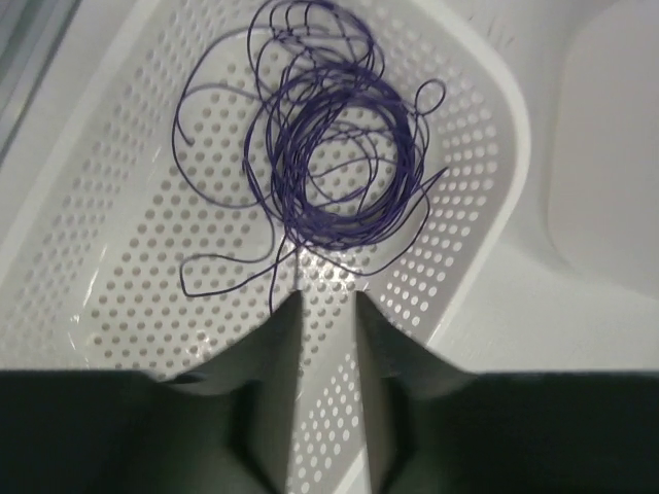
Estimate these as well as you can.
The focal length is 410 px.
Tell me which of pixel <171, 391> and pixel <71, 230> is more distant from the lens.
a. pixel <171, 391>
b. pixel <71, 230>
b.
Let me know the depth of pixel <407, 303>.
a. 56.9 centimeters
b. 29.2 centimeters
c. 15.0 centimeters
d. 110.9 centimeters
b.
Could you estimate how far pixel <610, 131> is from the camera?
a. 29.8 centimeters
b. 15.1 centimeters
a.
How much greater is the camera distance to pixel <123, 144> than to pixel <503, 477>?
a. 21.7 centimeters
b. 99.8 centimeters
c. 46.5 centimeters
a.
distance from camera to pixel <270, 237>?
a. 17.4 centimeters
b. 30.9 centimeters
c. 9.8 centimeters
b.
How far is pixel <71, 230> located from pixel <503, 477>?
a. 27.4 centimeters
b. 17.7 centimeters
a.
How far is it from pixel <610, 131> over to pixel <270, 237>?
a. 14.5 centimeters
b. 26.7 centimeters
b.
